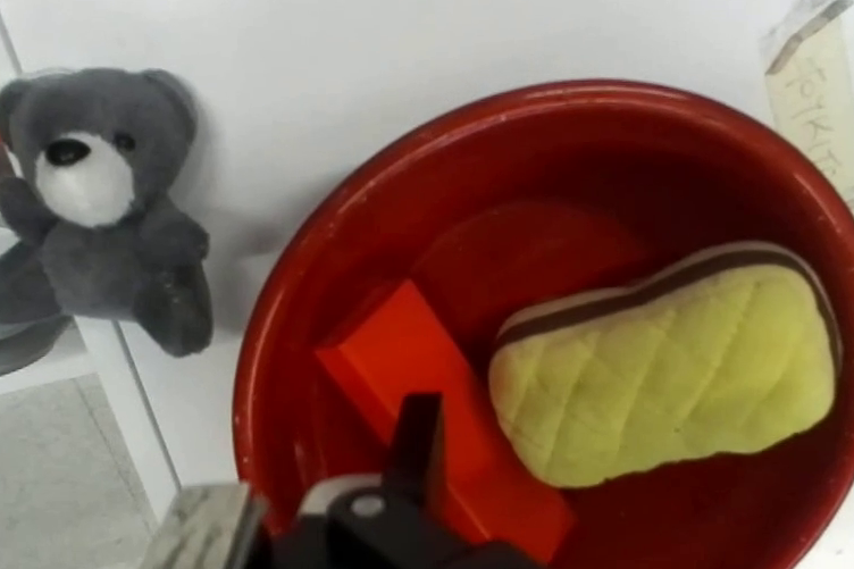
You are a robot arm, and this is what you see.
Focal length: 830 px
Where the grey bear toy at pixel x=100, y=209 currently is, that's where the yellow plushy at pixel x=668, y=371 should go; what's the move in the camera's left/right, up/down and forward/back directions? I need it in millimeters. No need to be exact. Positive means left and up and forward.
(123, 35, -21)
For the red bowl at pixel x=583, y=107, the stationary target, which direction must the grey bear toy be moved horizontally in the image?
right
If the robot picked up the yellow plushy, which way would it have to carry it in the image to reach the red bowl at pixel x=583, y=107, down or up?
up
